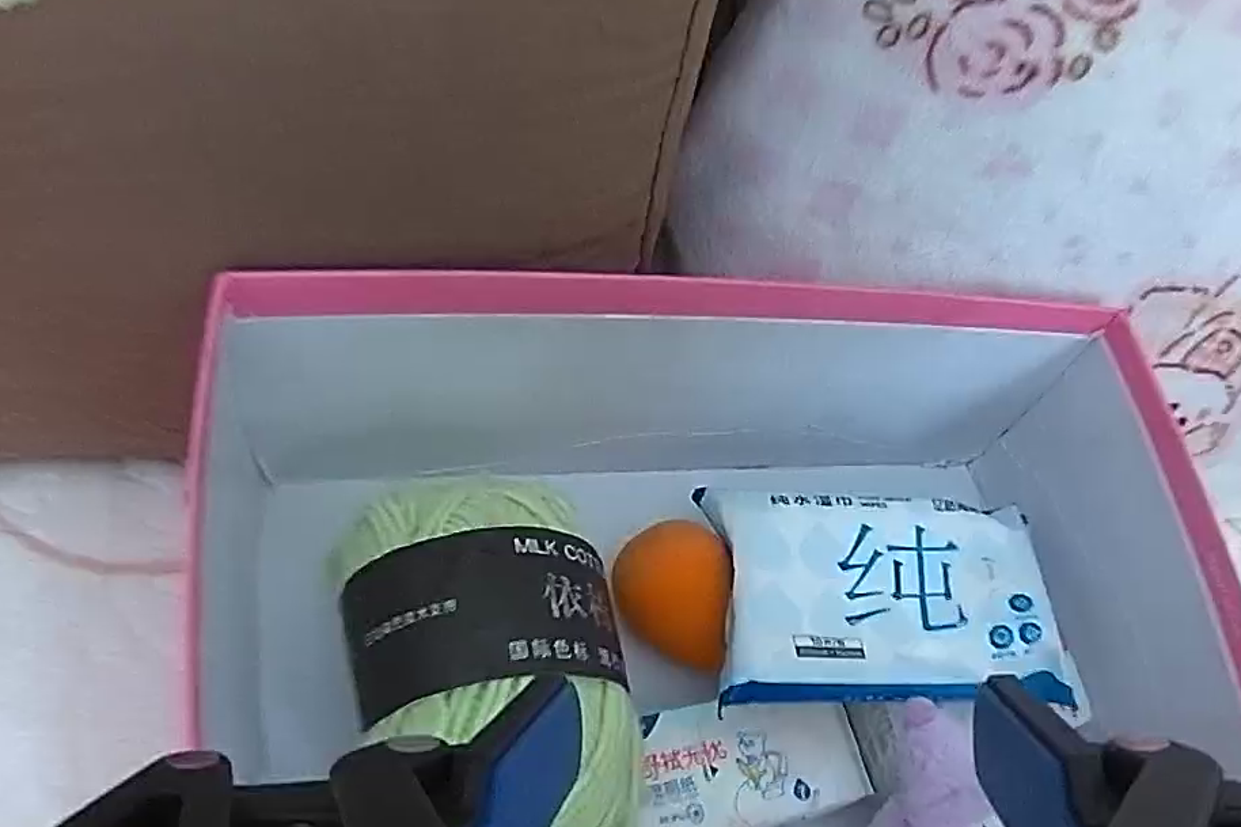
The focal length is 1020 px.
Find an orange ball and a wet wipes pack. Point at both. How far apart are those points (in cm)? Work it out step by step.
Orange ball: pixel (671, 573), depth ~ 30.8 cm
Wet wipes pack: pixel (860, 598), depth ~ 31.3 cm
Difference across the image ~ 5.9 cm
Depth difference = 31.3 - 30.8 = 0.5 cm
Straight-line distance = sqrt(difference across the image**2 + depth difference**2) = sqrt(5.9**2 + 0.5**2) = 5.9 cm
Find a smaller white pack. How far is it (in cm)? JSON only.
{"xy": [724, 770], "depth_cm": 29.7}
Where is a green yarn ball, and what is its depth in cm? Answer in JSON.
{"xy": [595, 824], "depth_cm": 23.8}
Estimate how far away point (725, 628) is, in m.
0.303
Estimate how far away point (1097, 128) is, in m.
0.283
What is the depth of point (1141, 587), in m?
0.326
